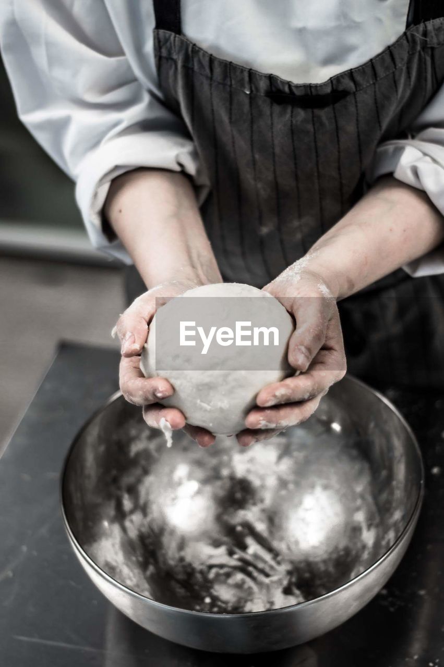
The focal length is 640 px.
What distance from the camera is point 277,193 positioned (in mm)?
986

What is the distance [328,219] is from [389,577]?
546mm

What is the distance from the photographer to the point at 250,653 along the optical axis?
65cm

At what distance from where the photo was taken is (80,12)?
3.00 feet

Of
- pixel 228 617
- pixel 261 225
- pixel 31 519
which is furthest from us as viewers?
pixel 261 225

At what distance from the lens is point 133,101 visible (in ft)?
3.31

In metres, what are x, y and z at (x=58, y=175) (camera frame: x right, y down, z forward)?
(-0.62, -0.60, 2.43)

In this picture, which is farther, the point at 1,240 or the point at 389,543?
the point at 1,240

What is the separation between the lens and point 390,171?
3.08ft

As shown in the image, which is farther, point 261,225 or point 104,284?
point 104,284

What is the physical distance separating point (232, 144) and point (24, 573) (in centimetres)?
66

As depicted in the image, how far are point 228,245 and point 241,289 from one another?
374 mm

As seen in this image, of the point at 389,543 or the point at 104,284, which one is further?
the point at 104,284

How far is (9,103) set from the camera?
89.6 inches

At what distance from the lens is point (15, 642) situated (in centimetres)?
74

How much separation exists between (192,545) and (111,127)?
0.63 m

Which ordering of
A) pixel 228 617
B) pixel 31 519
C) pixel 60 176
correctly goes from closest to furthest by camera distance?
pixel 228 617 < pixel 31 519 < pixel 60 176

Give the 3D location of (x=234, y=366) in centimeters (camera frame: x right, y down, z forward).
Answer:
(1, 4, 70)

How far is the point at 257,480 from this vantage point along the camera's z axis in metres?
0.91

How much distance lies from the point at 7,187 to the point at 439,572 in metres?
2.18

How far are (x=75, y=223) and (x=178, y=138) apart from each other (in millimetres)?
1607

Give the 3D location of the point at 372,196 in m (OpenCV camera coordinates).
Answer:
(0.22, -0.20, 0.93)

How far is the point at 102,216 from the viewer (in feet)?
3.33
